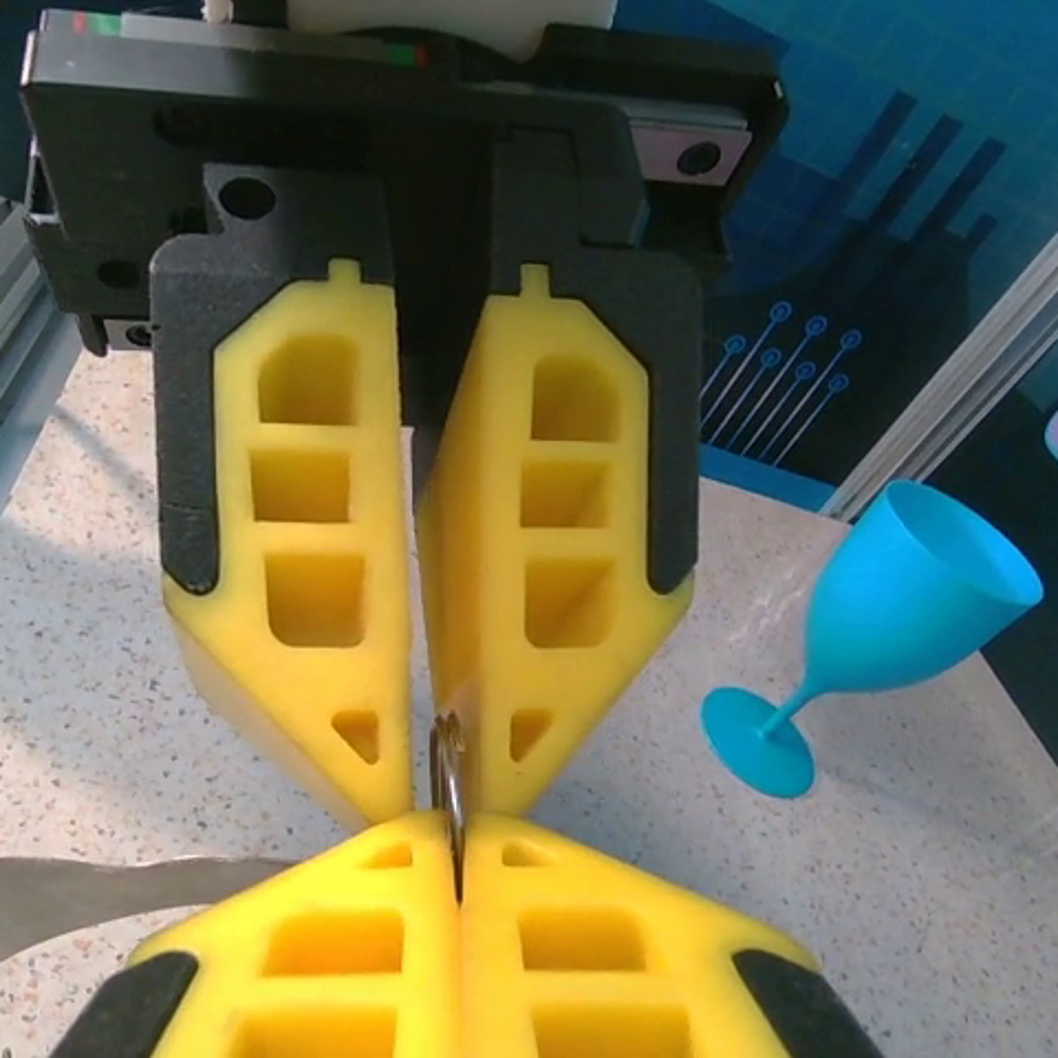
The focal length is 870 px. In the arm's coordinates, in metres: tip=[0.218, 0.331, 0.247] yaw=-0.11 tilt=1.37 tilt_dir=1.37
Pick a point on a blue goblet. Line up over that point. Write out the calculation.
Blue goblet: at (922, 583)
Where the gripper would land: below the image
Offset right in the image ≈ 0.257 m
Offset up in the image ≈ 0.232 m
Image right, in the arm's axes = (cos(yaw), sin(yaw)) = (cos(-0.11), sin(-0.11)) = (0.994, -0.110)
Image up, in the arm's axes = (-sin(yaw), cos(yaw)) = (0.110, 0.994)
Move = offset right × image right + offset up × image up = 0.257 × (0.994, -0.110) + 0.232 × (0.110, 0.994) = (0.281, 0.202) m
New position = tip + move = (0.218, 0.331) + (0.281, 0.202) = (0.499, 0.533) m
Distance to move = √(0.281² + 0.202²) = 0.346 m
Lined up to begin with (within 0.02 m)? 0.346 ≥ 0.02, so no
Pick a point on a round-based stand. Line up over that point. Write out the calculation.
Round-based stand: at (776, 765)
Where the gripper would land: below the image
Offset right in the image ≈ 0.297 m
Offset up in the image ≈ 0.248 m
Image right, in the arm's axes = (cos(yaw), sin(yaw)) = (cos(-0.11), sin(-0.11)) = (0.994, -0.110)
Image up, in the arm's axes = (-sin(yaw), cos(yaw)) = (0.110, 0.994)
Move = offset right × image right + offset up × image up = 0.297 × (0.994, -0.110) + 0.248 × (0.110, 0.994) = (0.322, 0.214) m
New position = tip + move = (0.218, 0.331) + (0.322, 0.214) = (0.540, 0.545) m
Distance to move = √(0.322² + 0.214²) = 0.387 m
Lined up to begin with (within 0.02 m)? 0.387 ≥ 0.02, so no
